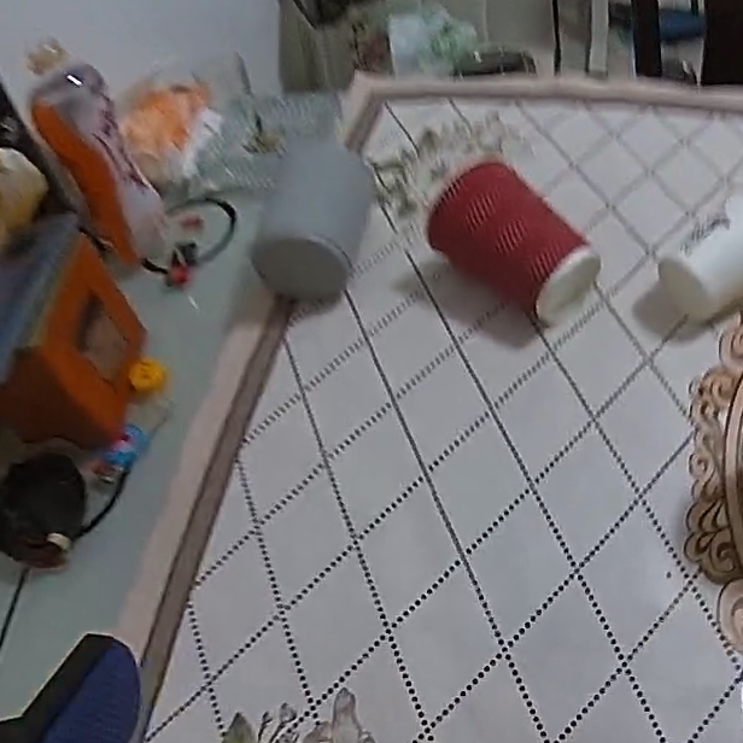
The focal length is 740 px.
**Question:** Suppose the robot wants the white paper cup near x=717, y=267 dead centre in its view. Should it rotate the camera right or left?
**Answer:** right

**Question:** Trimming a strip off just one side edge, which side, right or left, would you crop to cut out the white paper cup near x=717, y=267 but keep the red ribbed cup near x=489, y=223?
**Answer:** right

**Question:** Could the gripper sweep through the whole right half of the photo and hit the red ribbed cup near x=489, y=223?
**Answer:** yes

